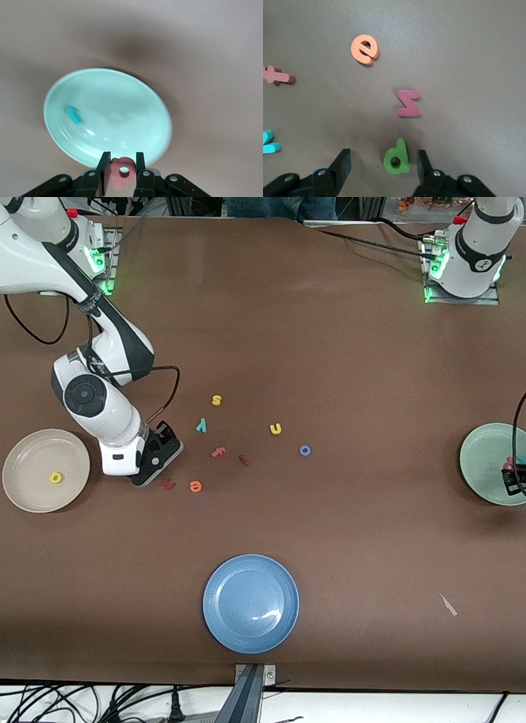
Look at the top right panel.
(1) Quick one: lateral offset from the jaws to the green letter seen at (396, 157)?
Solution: Roughly 0.012 m right.
